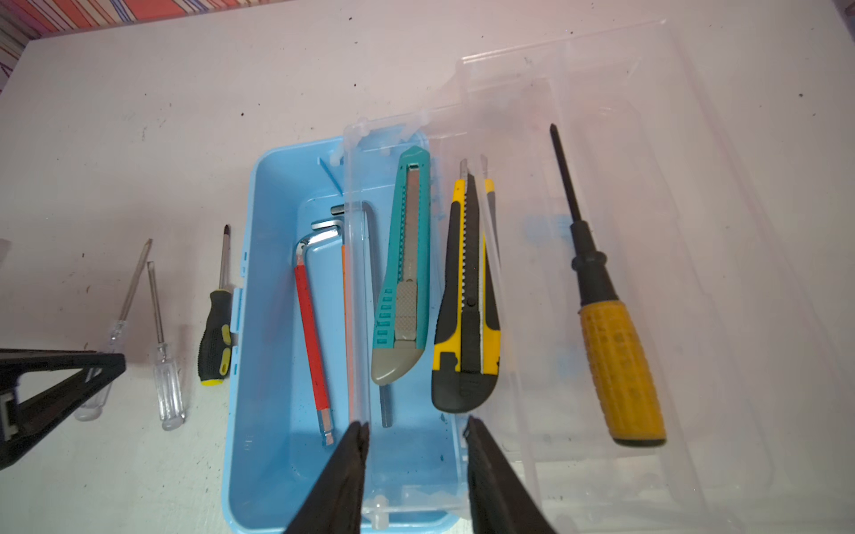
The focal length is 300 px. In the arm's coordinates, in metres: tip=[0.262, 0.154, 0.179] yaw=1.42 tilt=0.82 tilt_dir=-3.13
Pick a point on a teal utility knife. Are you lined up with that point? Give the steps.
Teal utility knife: at (405, 277)
Where the gripper would land if it went straight down: (430, 411)
Gap right in the image ≈ -0.016 m
Gap up in the image ≈ 0.076 m
Image right, in the arm's axes = (cos(yaw), sin(yaw)) = (cos(1.42), sin(1.42)) = (0.150, 0.989)
Image up, in the arm's axes = (-sin(yaw), cos(yaw)) = (-0.989, 0.150)
Move = gap right · image right + gap up · image up = -0.016 · (0.150, 0.989) + 0.076 · (-0.989, 0.150) = (-0.078, -0.004) m
New position = tip + move = (0.262, 0.154) + (-0.078, -0.004) = (0.184, 0.150) m
Length of the move = √((-0.078)² + (-0.004)²) = 0.078 m
Lined up (within 0.02 m)? 0.078 ≥ 0.02, so no
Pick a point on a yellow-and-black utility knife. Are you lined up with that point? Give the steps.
Yellow-and-black utility knife: at (467, 314)
Where the gripper would land if it went straight down: (430, 411)
Gap right in the image ≈ 0.024 m
Gap up in the image ≈ 0.050 m
Image right, in the arm's axes = (cos(yaw), sin(yaw)) = (cos(1.42), sin(1.42)) = (0.150, 0.989)
Image up, in the arm's axes = (-sin(yaw), cos(yaw)) = (-0.989, 0.150)
Move = gap right · image right + gap up · image up = 0.024 · (0.150, 0.989) + 0.050 · (-0.989, 0.150) = (-0.046, 0.031) m
New position = tip + move = (0.262, 0.154) + (-0.046, 0.031) = (0.216, 0.185) m
Length of the move = √((-0.046)² + 0.031²) = 0.055 m
Lined up (within 0.02 m)? 0.055 ≥ 0.02, so no
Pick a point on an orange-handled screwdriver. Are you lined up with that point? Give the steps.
Orange-handled screwdriver: at (616, 361)
Where the gripper would land if it went straight down: (430, 411)
Gap right in the image ≈ 0.085 m
Gap up in the image ≈ 0.023 m
Image right, in the arm's axes = (cos(yaw), sin(yaw)) = (cos(1.42), sin(1.42)) = (0.150, 0.989)
Image up, in the arm's axes = (-sin(yaw), cos(yaw)) = (-0.989, 0.150)
Move = gap right · image right + gap up · image up = 0.085 · (0.150, 0.989) + 0.023 · (-0.989, 0.150) = (-0.010, 0.088) m
New position = tip + move = (0.262, 0.154) + (-0.010, 0.088) = (0.252, 0.242) m
Length of the move = √((-0.010)² + 0.088²) = 0.089 m
Lined up (within 0.02 m)? 0.089 ≥ 0.02, so no
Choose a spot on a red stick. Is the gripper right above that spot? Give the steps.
Red stick: at (312, 333)
Where the gripper would land if it went straight down: (430, 411)
Gap right in the image ≈ -0.115 m
Gap up in the image ≈ 0.054 m
Image right, in the arm's axes = (cos(yaw), sin(yaw)) = (cos(1.42), sin(1.42)) = (0.150, 0.989)
Image up, in the arm's axes = (-sin(yaw), cos(yaw)) = (-0.989, 0.150)
Move = gap right · image right + gap up · image up = -0.115 · (0.150, 0.989) + 0.054 · (-0.989, 0.150) = (-0.071, -0.106) m
New position = tip + move = (0.262, 0.154) + (-0.071, -0.106) = (0.191, 0.048) m
Length of the move = √((-0.071)² + (-0.106)²) = 0.128 m
Lined up (within 0.02 m)? 0.128 ≥ 0.02, so no
